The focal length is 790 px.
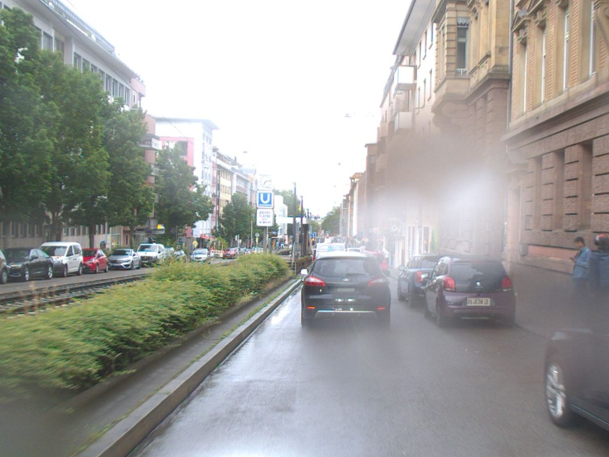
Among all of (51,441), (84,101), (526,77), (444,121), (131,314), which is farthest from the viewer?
(84,101)

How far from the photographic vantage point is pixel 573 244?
61.4ft

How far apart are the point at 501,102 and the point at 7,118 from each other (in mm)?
24400

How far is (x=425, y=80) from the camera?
5137 cm

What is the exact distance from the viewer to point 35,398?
18.0 ft

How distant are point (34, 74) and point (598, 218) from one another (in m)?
34.4

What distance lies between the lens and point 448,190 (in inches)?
1530

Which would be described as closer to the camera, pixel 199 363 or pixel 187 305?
pixel 199 363

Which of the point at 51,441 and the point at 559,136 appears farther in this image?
the point at 559,136

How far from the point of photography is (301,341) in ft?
45.5

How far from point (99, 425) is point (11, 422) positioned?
2.40 ft

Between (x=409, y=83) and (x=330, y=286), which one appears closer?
(x=330, y=286)

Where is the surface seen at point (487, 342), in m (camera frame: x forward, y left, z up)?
(13.64, -3.20, -1.90)

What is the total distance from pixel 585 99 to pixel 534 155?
5.26 meters

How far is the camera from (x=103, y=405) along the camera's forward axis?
674 centimetres

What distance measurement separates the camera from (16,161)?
135ft

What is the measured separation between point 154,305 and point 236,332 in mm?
4281

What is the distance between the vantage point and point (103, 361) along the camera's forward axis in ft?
24.0

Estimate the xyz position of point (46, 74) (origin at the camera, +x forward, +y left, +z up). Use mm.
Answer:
(48846, 15530, 8849)

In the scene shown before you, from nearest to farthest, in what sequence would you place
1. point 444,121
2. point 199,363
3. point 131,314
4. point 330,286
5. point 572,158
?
point 131,314
point 199,363
point 330,286
point 572,158
point 444,121

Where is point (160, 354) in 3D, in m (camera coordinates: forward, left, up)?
(9.10, 1.63, -1.37)

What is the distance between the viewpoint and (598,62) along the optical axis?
56.5ft

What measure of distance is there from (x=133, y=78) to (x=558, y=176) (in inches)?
2581
